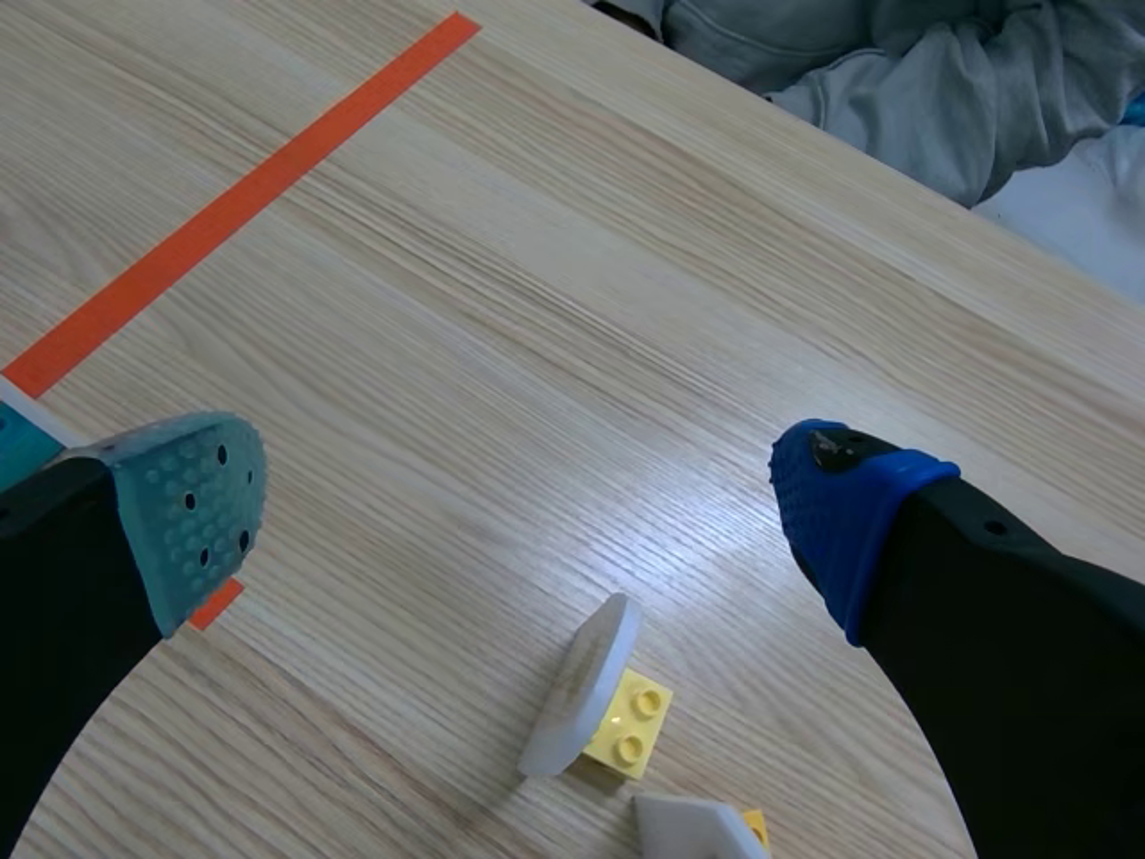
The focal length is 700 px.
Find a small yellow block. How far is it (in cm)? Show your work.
Position in the image: (621, 743)
Edges: (610, 769), (654, 683)
Span in the image = √((654 − 610)² + (769 − 683)²) = 97 px
Physical span ≈ 3.1 cm
Depth = focal length × physical span ÷ span in the image = 700 × 3.1 ÷ 97 = 22.4 cm
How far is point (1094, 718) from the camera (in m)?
0.06
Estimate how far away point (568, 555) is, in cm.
28.3
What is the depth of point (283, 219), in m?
0.33
